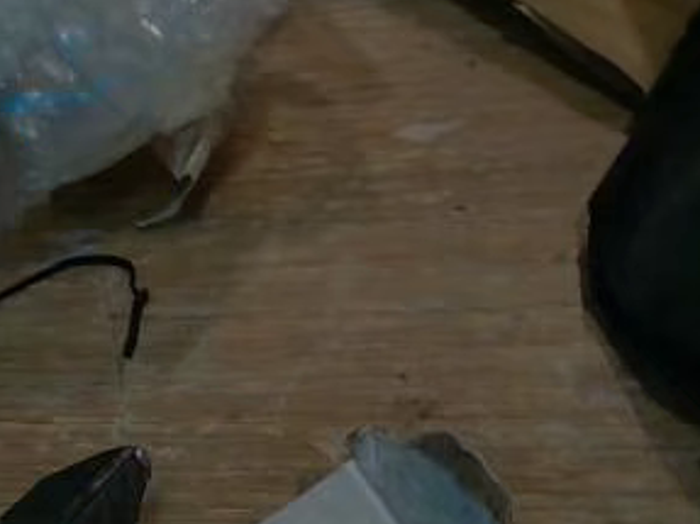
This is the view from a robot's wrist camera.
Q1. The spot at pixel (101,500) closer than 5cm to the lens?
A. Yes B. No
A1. B. No

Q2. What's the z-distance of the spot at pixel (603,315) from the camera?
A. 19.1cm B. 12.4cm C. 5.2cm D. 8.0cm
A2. B. 12.4cm

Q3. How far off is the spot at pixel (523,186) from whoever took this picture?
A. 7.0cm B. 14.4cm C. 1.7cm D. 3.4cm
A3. B. 14.4cm

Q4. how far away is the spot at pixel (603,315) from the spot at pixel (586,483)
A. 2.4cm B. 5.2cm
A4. A. 2.4cm

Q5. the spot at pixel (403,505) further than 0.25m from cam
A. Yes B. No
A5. B. No

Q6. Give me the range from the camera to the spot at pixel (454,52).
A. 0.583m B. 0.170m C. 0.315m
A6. B. 0.170m

